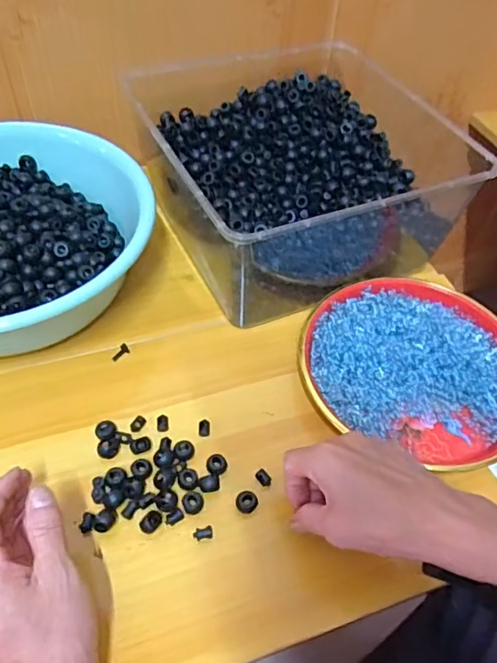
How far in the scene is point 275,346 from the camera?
1.768ft

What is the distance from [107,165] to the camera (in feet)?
1.763

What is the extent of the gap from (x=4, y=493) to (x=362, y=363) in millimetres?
314

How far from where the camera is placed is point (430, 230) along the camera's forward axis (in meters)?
0.567

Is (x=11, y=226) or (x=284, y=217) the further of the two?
(x=284, y=217)

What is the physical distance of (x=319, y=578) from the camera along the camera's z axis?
1.342ft

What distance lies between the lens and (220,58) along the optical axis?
24.08 inches

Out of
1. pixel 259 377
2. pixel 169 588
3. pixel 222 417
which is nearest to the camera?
pixel 169 588

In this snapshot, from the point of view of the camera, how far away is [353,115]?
624mm

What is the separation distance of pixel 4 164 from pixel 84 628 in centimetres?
47.1

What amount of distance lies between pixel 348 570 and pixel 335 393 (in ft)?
0.484

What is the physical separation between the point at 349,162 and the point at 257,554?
1.418 ft

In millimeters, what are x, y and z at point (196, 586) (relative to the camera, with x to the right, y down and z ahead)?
(-39, 190, 401)

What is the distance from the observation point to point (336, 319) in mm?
524

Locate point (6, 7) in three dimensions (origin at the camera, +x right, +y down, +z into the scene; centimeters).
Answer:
(-22.9, -30.6, 51.5)

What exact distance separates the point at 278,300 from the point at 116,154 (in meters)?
0.215

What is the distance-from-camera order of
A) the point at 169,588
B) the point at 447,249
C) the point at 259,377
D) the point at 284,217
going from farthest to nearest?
the point at 447,249, the point at 284,217, the point at 259,377, the point at 169,588

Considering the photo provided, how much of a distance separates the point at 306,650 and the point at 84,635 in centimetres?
53.7

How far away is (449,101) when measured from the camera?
760 mm

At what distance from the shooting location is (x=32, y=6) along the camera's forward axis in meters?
0.522

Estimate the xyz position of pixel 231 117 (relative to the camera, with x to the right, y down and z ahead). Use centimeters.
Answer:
(-1.9, -23.8, 60.2)

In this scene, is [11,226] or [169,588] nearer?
[169,588]

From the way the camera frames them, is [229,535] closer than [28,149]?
Yes
